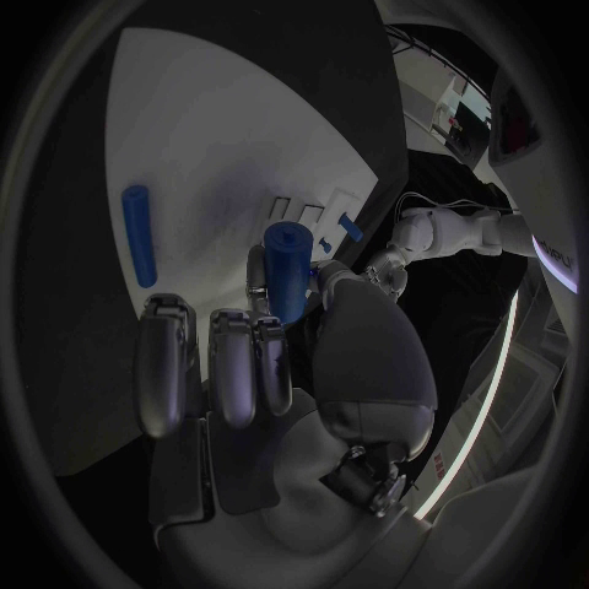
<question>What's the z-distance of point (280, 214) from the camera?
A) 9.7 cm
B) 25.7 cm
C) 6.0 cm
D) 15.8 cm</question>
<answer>D)</answer>
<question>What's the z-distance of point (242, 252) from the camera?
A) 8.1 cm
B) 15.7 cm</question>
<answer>B)</answer>
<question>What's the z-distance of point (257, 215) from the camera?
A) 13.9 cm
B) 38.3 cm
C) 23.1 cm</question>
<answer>A)</answer>
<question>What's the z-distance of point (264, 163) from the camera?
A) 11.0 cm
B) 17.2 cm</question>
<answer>A)</answer>
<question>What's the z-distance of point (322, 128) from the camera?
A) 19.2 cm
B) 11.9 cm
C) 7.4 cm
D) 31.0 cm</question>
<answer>B)</answer>
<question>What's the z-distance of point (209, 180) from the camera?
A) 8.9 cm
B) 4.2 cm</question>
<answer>A)</answer>
